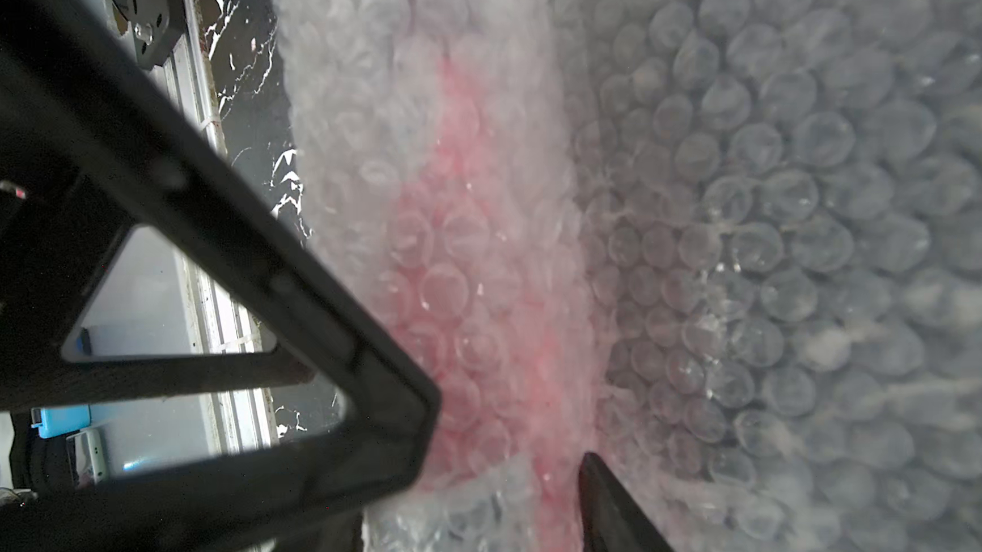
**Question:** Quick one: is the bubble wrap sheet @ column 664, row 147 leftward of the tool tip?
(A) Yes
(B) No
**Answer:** B

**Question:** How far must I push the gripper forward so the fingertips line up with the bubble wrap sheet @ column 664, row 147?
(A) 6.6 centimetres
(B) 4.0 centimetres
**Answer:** B

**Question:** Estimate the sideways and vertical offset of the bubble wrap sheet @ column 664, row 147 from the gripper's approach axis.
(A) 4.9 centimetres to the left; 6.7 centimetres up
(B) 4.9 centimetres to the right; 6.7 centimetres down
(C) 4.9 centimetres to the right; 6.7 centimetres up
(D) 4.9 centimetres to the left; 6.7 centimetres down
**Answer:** C

